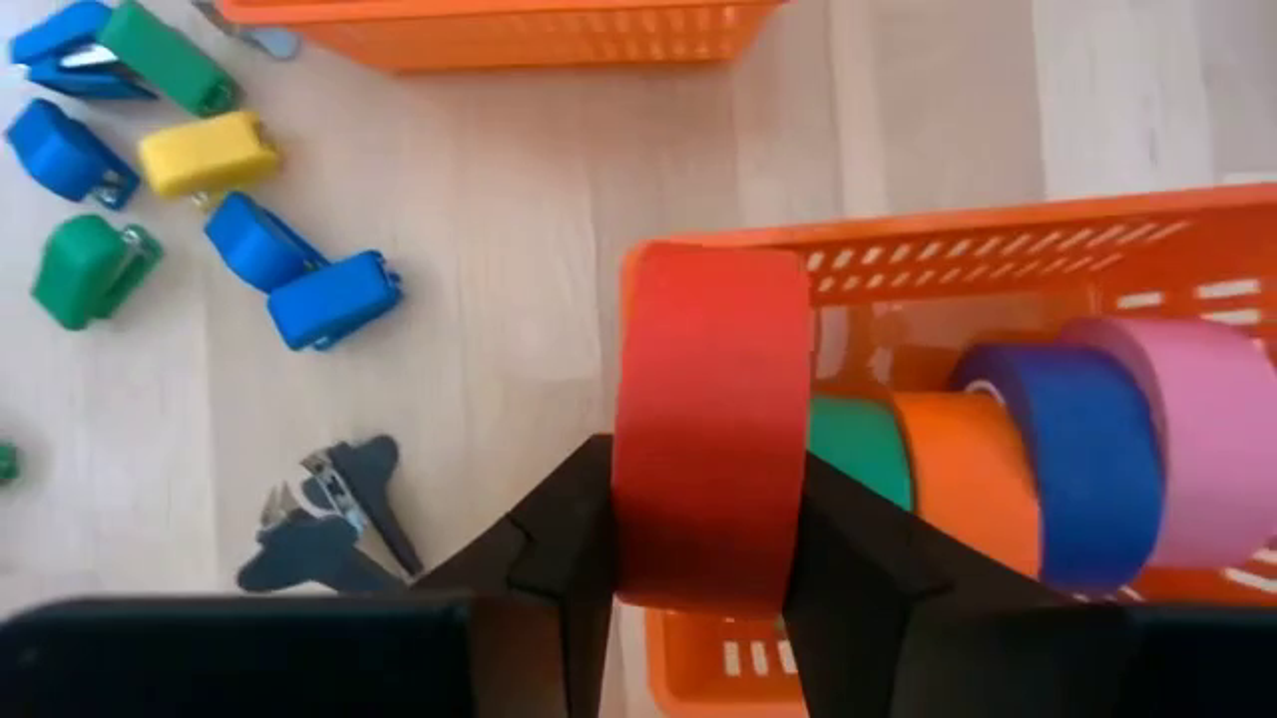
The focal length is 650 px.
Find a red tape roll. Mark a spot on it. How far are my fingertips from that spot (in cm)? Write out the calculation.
Where the fingertips would meet: pixel (699, 468), depth ≈ 10.9 cm
Red tape roll: pixel (709, 417), depth ≈ 8.1 cm
Ahead = object depth − fingertip depth = 8.1 − 10.9 = -2.8 cm
Right of the fingertips ≈ -0.1 cm
Down from the fingertips ≈ -1.1 cm
Straight-line distance = √(ahead² + right² + down²) = √((-2.8)² + (-0.1)² + (-1.1)²) = 3.0 cm
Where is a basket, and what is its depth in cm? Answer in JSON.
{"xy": [1120, 236], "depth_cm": 15.4}
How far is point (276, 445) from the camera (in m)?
0.221
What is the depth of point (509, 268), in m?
0.214
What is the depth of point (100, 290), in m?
0.215
